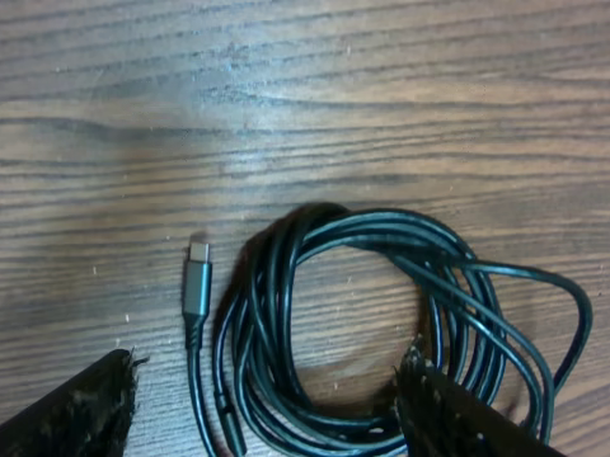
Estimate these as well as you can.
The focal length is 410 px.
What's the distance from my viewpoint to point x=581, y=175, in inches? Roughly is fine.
8 inches

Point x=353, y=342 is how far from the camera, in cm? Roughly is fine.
19 centimeters

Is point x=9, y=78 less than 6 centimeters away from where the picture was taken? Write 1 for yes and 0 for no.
0

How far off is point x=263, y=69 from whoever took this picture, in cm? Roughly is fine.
16 centimeters

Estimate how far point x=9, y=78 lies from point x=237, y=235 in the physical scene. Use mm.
98 millimeters

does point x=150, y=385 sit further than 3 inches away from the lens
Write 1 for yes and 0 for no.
1

